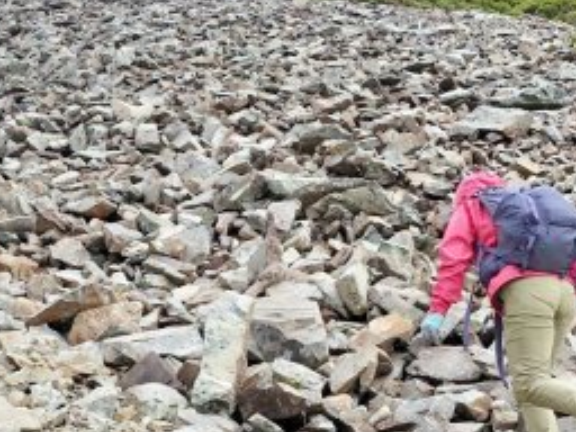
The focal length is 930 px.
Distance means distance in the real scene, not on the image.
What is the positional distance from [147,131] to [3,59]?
321 inches

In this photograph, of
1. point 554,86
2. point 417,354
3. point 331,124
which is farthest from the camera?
point 554,86

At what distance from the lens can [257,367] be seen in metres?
7.69

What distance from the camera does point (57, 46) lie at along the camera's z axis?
22.1 metres

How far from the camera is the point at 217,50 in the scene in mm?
20609

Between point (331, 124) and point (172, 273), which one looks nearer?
point (172, 273)

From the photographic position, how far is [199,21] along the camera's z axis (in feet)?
81.4

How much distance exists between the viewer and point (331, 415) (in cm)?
750

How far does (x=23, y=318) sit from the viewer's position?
28.8 feet

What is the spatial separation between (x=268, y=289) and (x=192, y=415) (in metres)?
2.41

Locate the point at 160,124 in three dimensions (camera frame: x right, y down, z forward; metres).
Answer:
(-2.10, -1.50, 15.37)

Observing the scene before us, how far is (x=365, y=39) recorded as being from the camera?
69.6 ft

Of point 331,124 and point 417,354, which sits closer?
point 417,354

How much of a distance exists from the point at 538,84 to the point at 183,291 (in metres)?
9.56

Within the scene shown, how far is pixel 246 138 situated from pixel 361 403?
7.07m

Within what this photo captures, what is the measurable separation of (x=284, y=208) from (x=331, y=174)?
1.36 metres

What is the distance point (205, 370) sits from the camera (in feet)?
25.6

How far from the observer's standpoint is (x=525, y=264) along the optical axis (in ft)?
23.4

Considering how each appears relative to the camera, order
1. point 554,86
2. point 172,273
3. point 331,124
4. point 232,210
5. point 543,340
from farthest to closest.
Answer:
point 554,86, point 331,124, point 232,210, point 172,273, point 543,340

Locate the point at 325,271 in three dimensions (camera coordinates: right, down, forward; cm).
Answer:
(40, 60, 1015)

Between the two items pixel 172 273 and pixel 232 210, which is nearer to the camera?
pixel 172 273

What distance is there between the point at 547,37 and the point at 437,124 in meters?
9.41

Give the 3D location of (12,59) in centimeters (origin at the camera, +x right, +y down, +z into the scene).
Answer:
(-630, -357, 2118)
